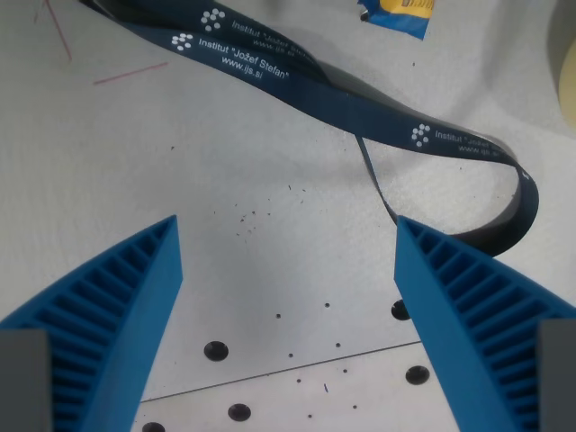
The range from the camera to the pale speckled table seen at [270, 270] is 376 mm.
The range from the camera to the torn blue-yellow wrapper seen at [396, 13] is 289 mm.
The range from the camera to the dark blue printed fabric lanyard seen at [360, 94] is 324 mm.
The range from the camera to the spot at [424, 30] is 296 mm.
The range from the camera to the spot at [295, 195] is 352 mm.
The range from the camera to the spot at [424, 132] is 326 mm.
